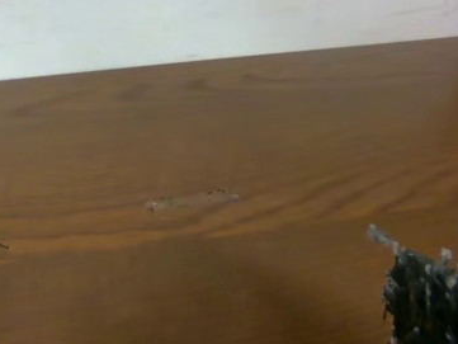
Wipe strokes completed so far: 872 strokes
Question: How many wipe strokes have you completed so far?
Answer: 872 strokes

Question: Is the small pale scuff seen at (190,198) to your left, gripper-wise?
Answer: no

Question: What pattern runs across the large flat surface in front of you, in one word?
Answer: Woodgrain

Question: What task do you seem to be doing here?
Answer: Possibly cleaning a marked surface

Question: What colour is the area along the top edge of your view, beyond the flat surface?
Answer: It is white.

